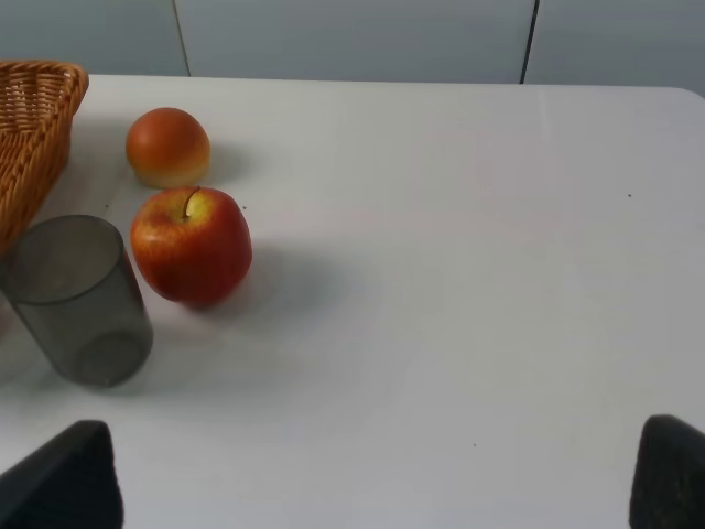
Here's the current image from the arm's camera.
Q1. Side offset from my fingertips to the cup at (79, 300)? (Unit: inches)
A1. Just about 5.8 in left.

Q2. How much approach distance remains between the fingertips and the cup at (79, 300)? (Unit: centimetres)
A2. Close to 22.2 cm.

